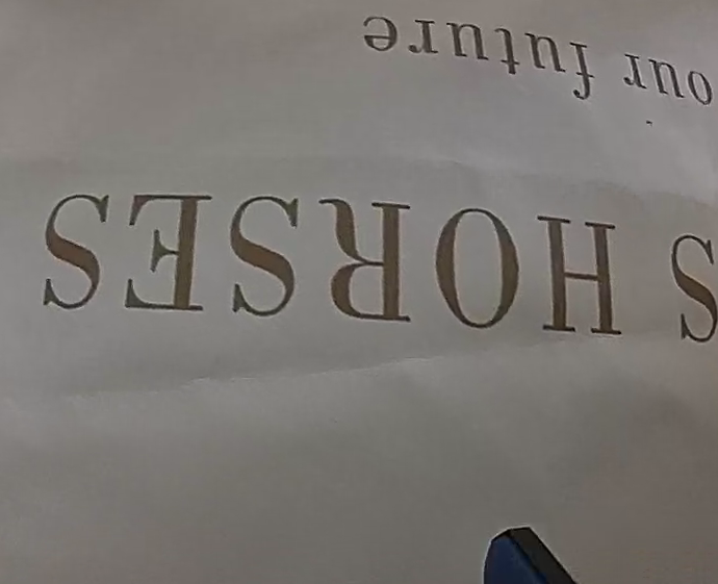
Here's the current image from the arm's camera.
<question>Which one is more in the foreground, point (440, 528) or point (123, 15)? Tell me briefly.</question>
<answer>Point (440, 528), it seems.</answer>
<question>Point (421, 155) closer than point (54, 369)?</question>
<answer>no</answer>
<question>Report the point-to-point distance between point (209, 446) and point (421, 155). Tell me briefly.</question>
<answer>Straight line: 87 mm.</answer>
